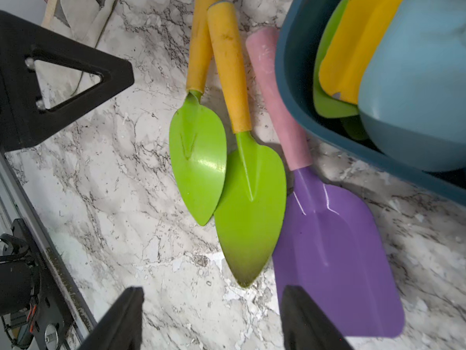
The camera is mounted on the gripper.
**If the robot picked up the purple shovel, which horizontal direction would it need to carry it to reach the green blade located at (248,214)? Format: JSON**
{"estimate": "left"}

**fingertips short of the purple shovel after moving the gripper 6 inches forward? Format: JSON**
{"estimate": false}

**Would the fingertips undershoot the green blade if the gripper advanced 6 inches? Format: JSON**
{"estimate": false}

